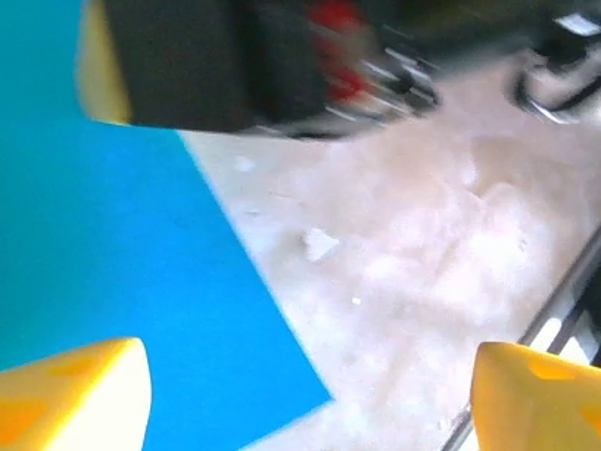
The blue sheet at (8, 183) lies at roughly 169 mm from the camera.
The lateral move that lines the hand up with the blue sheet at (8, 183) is 89 mm left.
